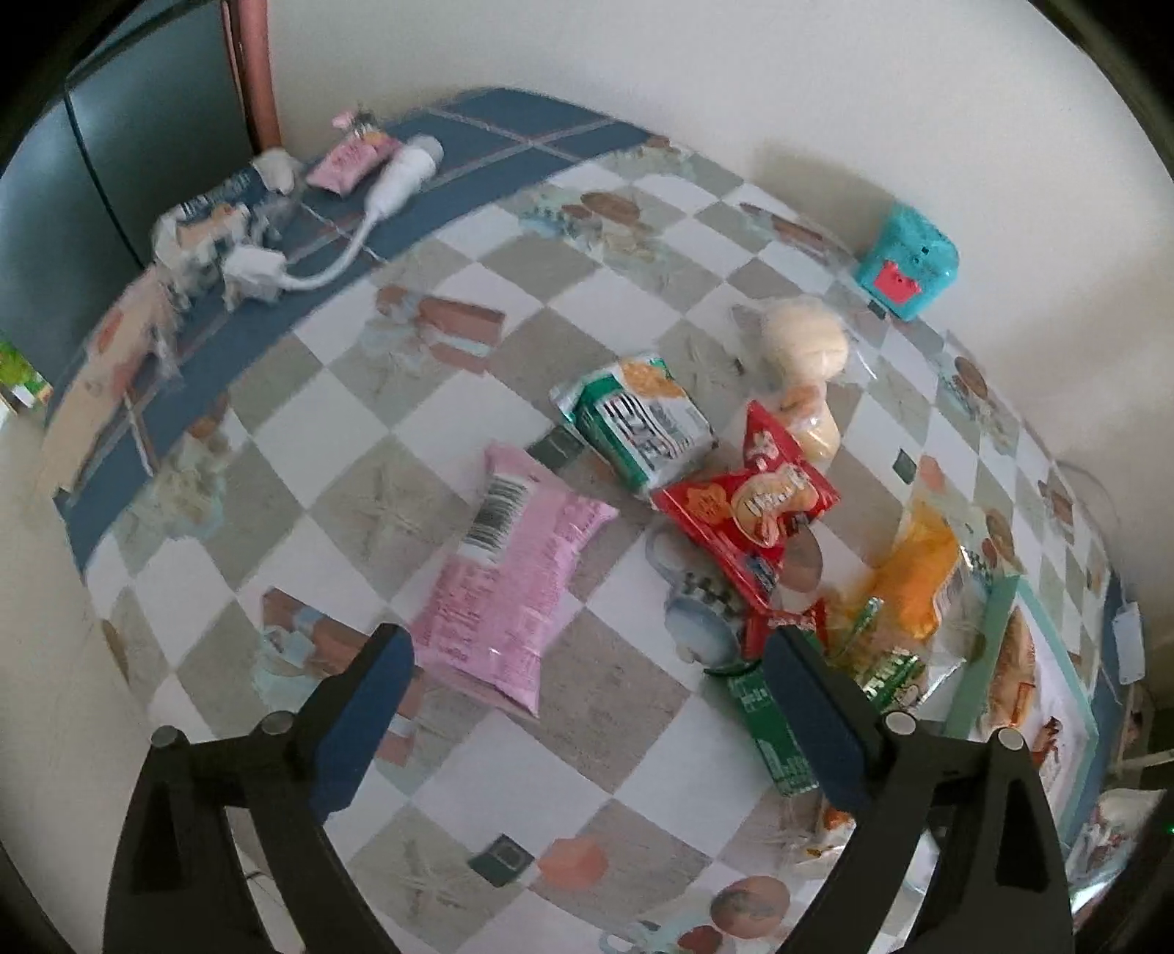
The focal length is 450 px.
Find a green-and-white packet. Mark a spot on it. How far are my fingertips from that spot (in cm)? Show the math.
Where the fingertips would meet: pixel (584, 621), depth ≈ 13.1 cm
Green-and-white packet: pixel (639, 426), depth ≈ 21.1 cm
Forward = object depth - fingertip depth = 21.1 - 13.1 = 8.0 cm
Right of the fingertips ≈ 2.6 cm
Down from the fingertips ≈ -7.1 cm
Total distance = √(forward² + right² + down²) = √(8.0² + 2.6² + (-7.1)²) = 11.0 cm
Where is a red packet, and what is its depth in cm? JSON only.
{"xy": [756, 507], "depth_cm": 18.8}
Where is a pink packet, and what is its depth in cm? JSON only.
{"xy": [507, 580], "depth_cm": 16.7}
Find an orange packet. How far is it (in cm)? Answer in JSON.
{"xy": [910, 580], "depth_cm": 19.1}
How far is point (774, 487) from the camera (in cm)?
18.7
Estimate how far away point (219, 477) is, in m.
0.197
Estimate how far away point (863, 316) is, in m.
0.320
